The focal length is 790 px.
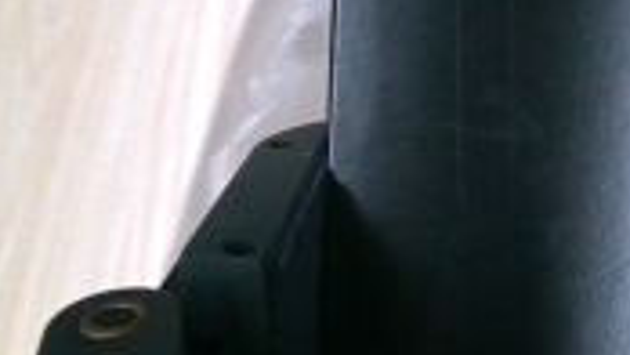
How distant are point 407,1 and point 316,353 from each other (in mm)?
44

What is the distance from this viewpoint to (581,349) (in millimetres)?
86

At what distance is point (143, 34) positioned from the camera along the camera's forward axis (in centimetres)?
31.9

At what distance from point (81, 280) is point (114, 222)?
24 mm

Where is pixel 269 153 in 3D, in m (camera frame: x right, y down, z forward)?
(-0.005, -0.003, 0.101)

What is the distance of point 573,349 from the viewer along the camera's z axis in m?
0.086

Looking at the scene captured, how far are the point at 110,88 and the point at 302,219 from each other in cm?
24.8

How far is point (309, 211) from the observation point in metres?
0.090

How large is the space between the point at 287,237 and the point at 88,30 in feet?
0.871

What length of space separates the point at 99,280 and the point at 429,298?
23.8 centimetres

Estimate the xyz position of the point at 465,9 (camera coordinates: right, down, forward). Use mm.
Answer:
(19, -21, 95)

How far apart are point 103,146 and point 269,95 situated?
0.223 ft

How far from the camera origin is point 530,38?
93 millimetres

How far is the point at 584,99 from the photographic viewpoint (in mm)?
90

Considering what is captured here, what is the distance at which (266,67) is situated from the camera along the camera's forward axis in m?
0.299

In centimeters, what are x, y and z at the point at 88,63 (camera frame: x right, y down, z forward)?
(-8.4, -4.4, 32.5)

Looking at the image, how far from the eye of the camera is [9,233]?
1.067 ft

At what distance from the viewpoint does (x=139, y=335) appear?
2.96 inches
